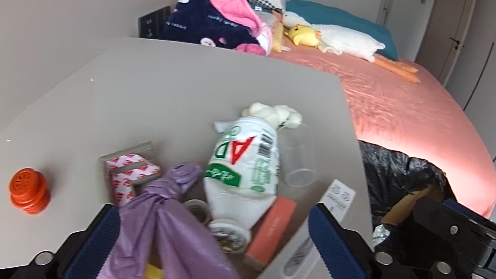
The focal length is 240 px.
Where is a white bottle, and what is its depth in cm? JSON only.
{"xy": [246, 167], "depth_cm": 21.4}
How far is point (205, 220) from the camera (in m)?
0.184
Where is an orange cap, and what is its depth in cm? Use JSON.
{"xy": [28, 191], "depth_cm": 16.7}
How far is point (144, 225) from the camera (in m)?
0.161
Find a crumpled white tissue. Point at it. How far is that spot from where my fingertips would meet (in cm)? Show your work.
Where the fingertips would meet: at (215, 209), depth ~ 13.1 cm
Crumpled white tissue: at (273, 111), depth ~ 28.5 cm
Forward = object depth - fingertip depth = 28.5 - 13.1 = 15.4 cm
Right of the fingertips ~ 7.0 cm
Down from the fingertips ~ -7.6 cm
Straight-line distance = sqrt(forward**2 + right**2 + down**2) = sqrt(15.4**2 + 7.0**2 + (-7.6)**2) = 18.5 cm
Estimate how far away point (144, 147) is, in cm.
22.1
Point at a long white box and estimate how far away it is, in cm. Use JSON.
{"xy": [289, 262], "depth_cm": 15.0}
